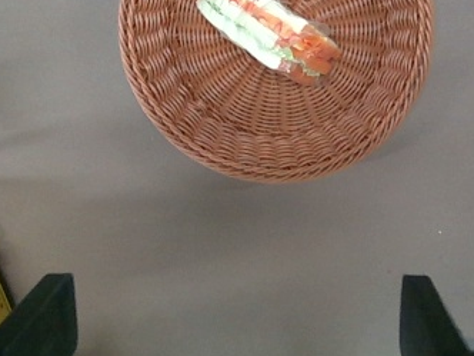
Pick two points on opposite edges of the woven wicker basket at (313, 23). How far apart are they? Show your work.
True size ≈ 28.8 cm
Endpoints: (120, 23), (431, 23)
Size in the image = 431 - 120 = 311 px
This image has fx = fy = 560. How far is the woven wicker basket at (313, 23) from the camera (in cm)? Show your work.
Depth = focal length * true size / size in the image = 560 * 28.8 / 311 = 51.9 cm
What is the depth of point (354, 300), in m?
0.639
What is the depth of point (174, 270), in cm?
63.1
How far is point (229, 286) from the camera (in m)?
0.636
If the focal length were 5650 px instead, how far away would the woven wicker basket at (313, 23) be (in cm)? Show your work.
Depth = focal length * true size / size in the image = 5650 * 28.8 / 311 = 523.2 cm
